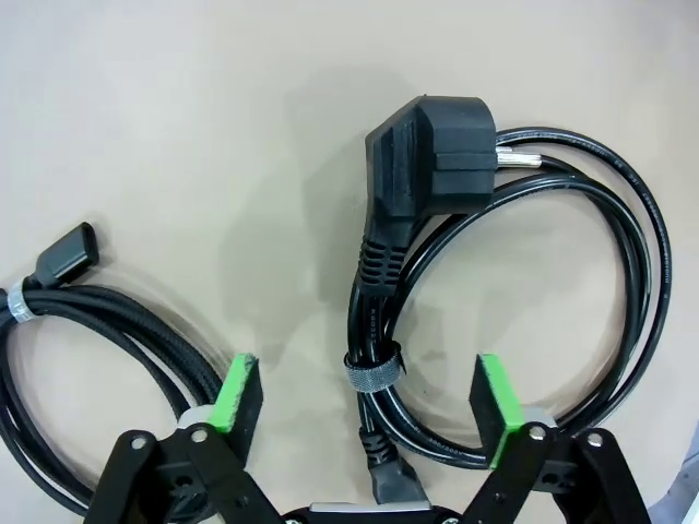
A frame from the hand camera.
From the viewpoint of this photo, the large plug at (431, 164) is 10.6 cm away.
In the real scene, the spot at pixel (282, 298) and the large plug at (431, 164) are separated by 7.9 cm, point to point.
The estimated depth of the spot at pixel (282, 298) from the camera is 15.3 cm.
The distance between the lens and the spot at pixel (80, 93) is 12.7 cm.
The distance between the camera and the spot at pixel (430, 133) comes out to 10.2 cm.
The Euclidean distance from the spot at pixel (284, 200) to the spot at pixel (599, 278) measures 14.1 cm.
The straight-line distance between the spot at pixel (678, 420) and the spot at pixel (430, 133) is 25.4 cm.
The camera sees the spot at pixel (284, 200) at a depth of 14.3 cm.
